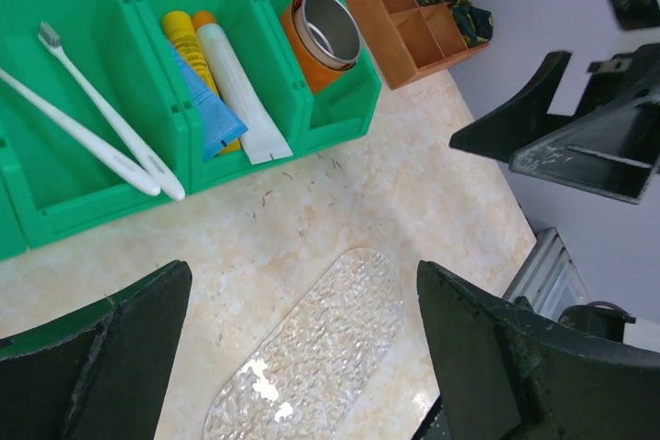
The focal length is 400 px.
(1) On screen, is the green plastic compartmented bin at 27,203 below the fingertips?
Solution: Nope.
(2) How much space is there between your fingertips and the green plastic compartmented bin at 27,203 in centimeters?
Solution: I estimate 19.5 cm.
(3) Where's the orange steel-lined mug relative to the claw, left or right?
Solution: Right.
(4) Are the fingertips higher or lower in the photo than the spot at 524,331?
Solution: The fingertips are higher in the photo.
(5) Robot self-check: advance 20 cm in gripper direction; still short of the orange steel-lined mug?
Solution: Yep
